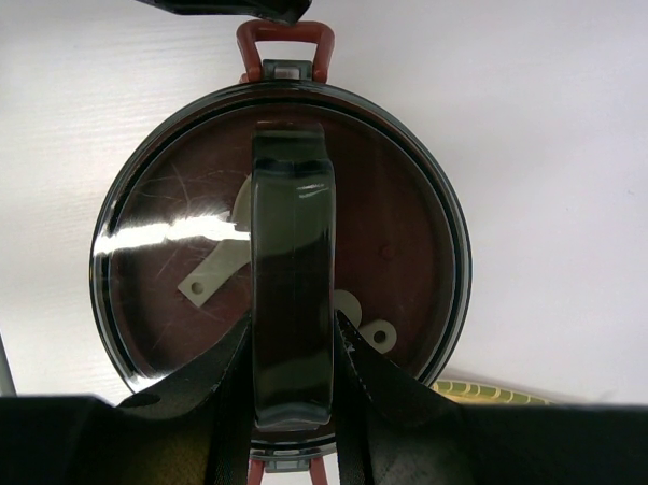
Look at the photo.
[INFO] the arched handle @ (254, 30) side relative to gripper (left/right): Left
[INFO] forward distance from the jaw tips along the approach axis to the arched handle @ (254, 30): 8.7 centimeters
